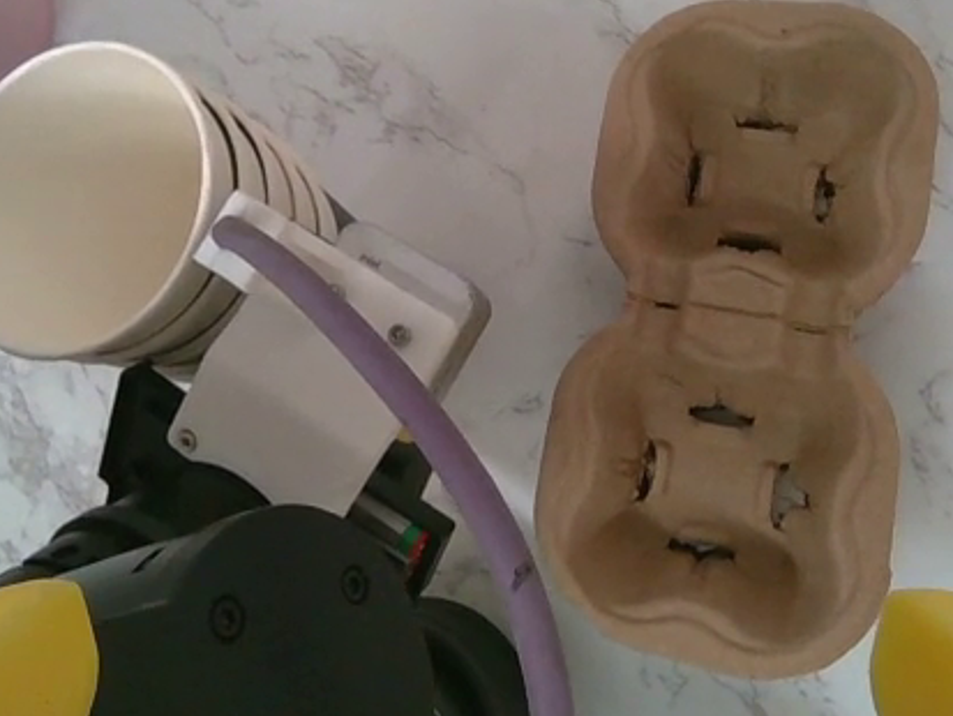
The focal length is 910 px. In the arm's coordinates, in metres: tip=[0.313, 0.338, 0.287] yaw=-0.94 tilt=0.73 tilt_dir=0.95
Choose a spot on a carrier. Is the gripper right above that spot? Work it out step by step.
Carrier: at (732, 342)
Where the gripper would land: (670, 552)
Gap right in the image ~ 0.025 m
Gap up in the image ~ 0.065 m
Image right, in the arm's axes = (cos(yaw), sin(yaw)) = (cos(-0.94), sin(-0.94)) = (0.590, -0.808)
Image up, in the arm's axes = (-sin(yaw), cos(yaw)) = (0.808, 0.590)
Move = gap right * image right + gap up * image up = 0.025 * (0.590, -0.808) + 0.065 * (0.808, 0.590) = (0.067, 0.018) m
New position = tip + move = (0.313, 0.338) + (0.067, 0.018) = (0.380, 0.356) m
Distance to move = sqrt(0.067**2 + 0.018**2) = 0.069 m
Lined up (within 0.02 m)? 0.069 >= 0.02, so no
